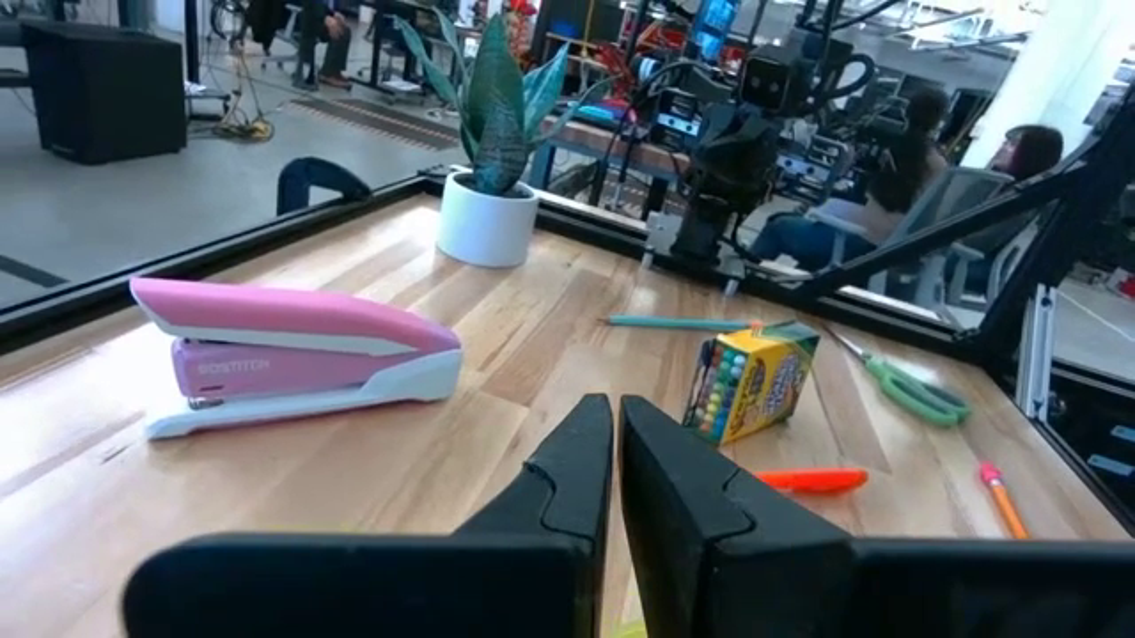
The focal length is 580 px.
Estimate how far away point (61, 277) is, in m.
2.07
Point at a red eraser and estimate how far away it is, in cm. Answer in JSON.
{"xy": [990, 475], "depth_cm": 46.0}
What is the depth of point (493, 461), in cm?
34.5
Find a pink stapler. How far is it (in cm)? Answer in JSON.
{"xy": [286, 353], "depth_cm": 31.0}
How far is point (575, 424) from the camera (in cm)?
9.1
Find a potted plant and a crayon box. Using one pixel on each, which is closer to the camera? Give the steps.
Potted plant: pixel (502, 100), depth ≈ 51.6 cm
Crayon box: pixel (754, 362), depth ≈ 39.1 cm
Comparison: 39.1 < 51.6
Closer to the camera: crayon box
